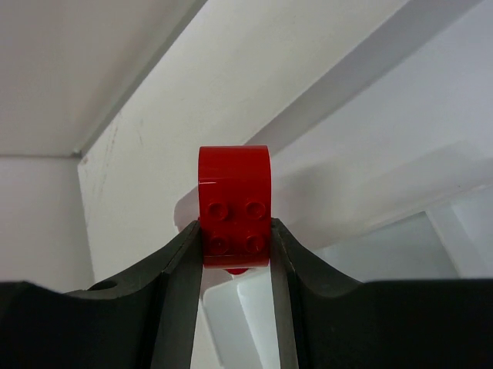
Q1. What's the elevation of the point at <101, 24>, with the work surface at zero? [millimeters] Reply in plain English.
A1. Its height is 68 mm.

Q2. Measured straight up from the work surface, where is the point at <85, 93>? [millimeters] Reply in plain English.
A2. Its height is 46 mm.

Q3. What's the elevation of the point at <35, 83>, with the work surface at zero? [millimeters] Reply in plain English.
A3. Its height is 105 mm.

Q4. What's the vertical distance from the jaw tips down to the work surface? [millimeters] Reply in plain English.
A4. The tips are 75 mm up.

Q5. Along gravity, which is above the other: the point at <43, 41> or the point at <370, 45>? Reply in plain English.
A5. It's the point at <43, 41>.

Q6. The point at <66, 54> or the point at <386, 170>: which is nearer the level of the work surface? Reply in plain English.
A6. The point at <386, 170> is lower.

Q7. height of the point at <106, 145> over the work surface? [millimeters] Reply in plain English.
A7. Its height is 0 mm.

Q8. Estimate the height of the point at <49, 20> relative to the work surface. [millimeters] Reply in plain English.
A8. Its height is 109 mm.

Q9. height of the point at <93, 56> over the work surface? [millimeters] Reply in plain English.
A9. It's 60 mm up.

